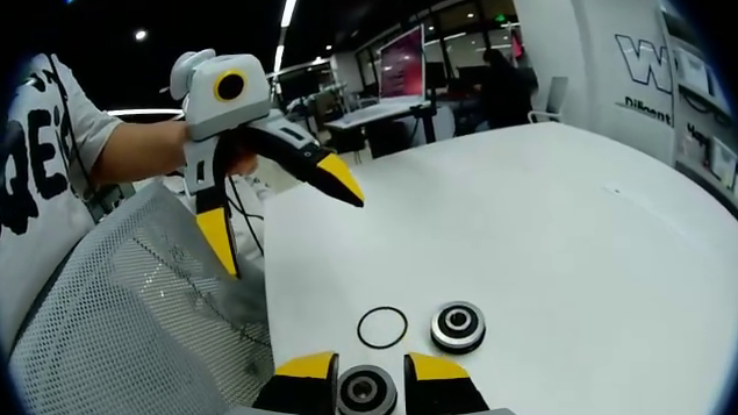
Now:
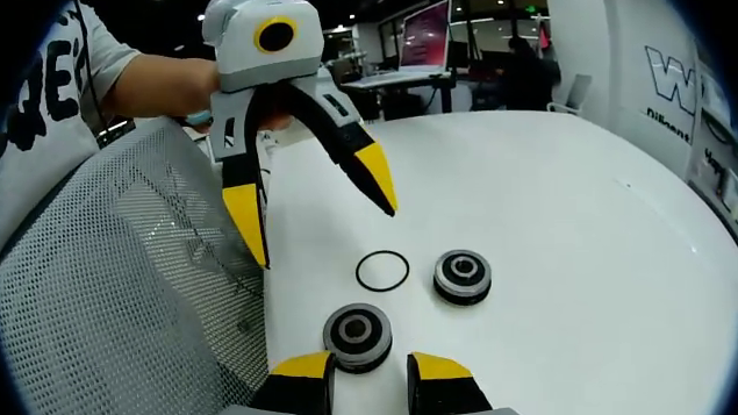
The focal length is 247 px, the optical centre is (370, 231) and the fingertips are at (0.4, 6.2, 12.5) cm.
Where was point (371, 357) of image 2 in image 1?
[377, 414]
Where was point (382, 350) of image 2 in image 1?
[388, 407]
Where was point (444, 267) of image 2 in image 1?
[439, 322]
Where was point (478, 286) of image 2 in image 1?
[473, 336]
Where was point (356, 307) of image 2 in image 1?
[361, 369]
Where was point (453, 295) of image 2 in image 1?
[450, 348]
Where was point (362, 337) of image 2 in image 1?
[368, 397]
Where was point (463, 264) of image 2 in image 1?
[457, 317]
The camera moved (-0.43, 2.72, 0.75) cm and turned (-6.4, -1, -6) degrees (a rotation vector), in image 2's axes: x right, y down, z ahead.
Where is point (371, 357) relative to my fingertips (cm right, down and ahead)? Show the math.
In image 1: (377, 414)
Lens distortion: too large to triangulate
Depth by eye ≈ 12.7 cm
Right of the camera ≈ 0.0 cm
Down from the camera ≈ 7.2 cm
Offset = (right, down, depth) - fingertips = (0.0, 7.2, 12.7) - (0.4, 6.2, 12.5) = (-0.4, 1.0, 0.2) cm
Between the fingers? yes
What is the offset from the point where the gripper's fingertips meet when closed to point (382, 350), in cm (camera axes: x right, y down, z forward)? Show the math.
In image 1: (388, 407)
Lens distortion: too large to triangulate
Depth by eye ≈ 13.1 cm
Right of the camera ≈ 0.7 cm
Down from the camera ≈ 6.9 cm
Offset = (right, down, depth) - fingertips = (0.7, 6.9, 13.1) - (0.4, 6.2, 12.5) = (0.3, 0.7, 0.6) cm
Between the fingers? maybe
